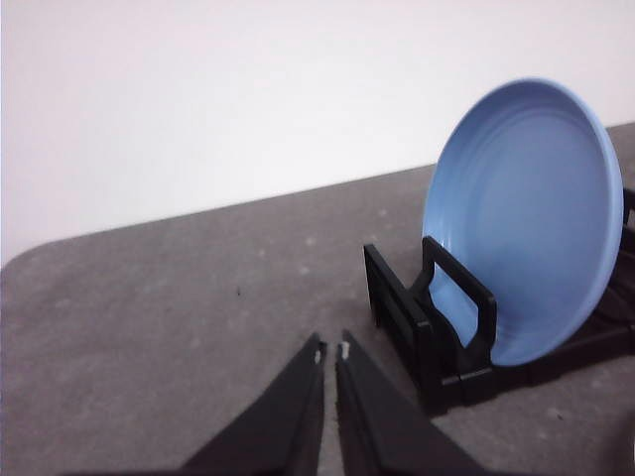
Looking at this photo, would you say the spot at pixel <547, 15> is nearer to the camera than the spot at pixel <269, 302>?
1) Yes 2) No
2)
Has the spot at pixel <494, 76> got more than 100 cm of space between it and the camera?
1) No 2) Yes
1)
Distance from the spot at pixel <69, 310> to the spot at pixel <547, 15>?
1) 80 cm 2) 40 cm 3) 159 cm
1)
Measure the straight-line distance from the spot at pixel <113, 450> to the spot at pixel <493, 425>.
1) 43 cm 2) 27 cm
2)
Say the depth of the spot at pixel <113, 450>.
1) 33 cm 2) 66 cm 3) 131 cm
1)
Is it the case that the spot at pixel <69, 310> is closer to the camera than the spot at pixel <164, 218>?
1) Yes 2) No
1)
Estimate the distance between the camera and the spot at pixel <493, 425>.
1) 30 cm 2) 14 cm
1)
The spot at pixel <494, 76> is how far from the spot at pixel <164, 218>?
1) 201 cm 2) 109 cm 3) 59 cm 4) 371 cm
3)
